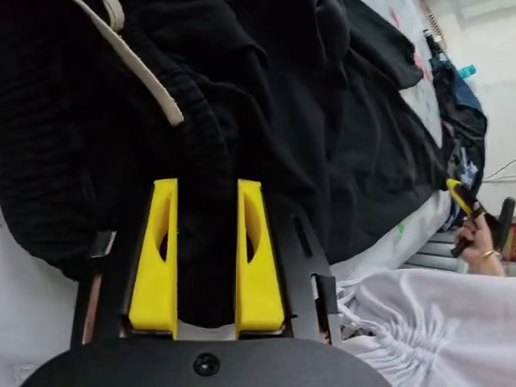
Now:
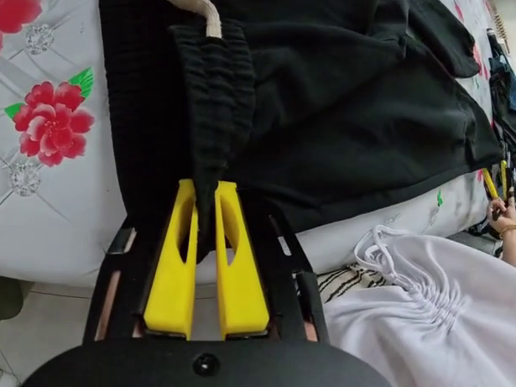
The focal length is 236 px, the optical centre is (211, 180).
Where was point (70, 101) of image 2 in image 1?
out of view
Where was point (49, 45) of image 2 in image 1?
out of view
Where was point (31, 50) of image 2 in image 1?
out of view
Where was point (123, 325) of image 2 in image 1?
on the gripper
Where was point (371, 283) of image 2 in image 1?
hidden
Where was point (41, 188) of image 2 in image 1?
out of view
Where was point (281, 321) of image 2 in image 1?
on the gripper
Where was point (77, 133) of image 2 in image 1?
out of view
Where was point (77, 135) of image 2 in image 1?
out of view
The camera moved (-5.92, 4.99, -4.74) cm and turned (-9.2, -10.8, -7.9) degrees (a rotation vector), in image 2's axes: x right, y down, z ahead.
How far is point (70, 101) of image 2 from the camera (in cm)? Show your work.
Match in image 1: out of view, so can't triangulate
Depth by eye ≈ 19.0 cm
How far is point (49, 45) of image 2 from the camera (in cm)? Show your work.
Match in image 1: out of view, so can't triangulate
Depth by eye ≈ 17.5 cm
